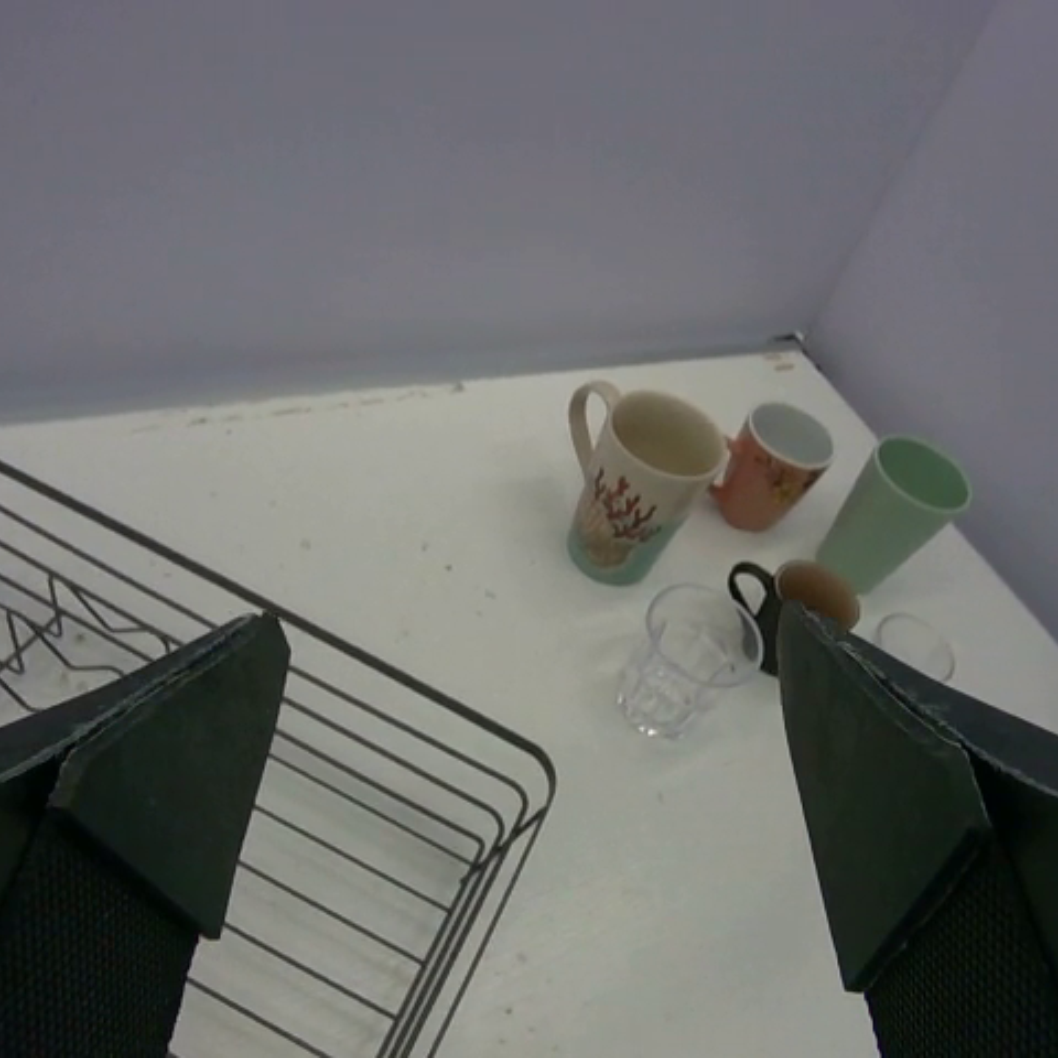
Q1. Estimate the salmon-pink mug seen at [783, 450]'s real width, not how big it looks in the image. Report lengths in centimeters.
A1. about 7.4 centimetres

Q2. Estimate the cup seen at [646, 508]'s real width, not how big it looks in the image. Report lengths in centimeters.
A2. about 9.4 centimetres

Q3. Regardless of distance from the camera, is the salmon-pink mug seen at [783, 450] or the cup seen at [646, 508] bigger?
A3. the cup

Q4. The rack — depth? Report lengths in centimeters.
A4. about 54.9 centimetres

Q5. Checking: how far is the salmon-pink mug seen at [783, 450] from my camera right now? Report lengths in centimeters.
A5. about 75.8 centimetres

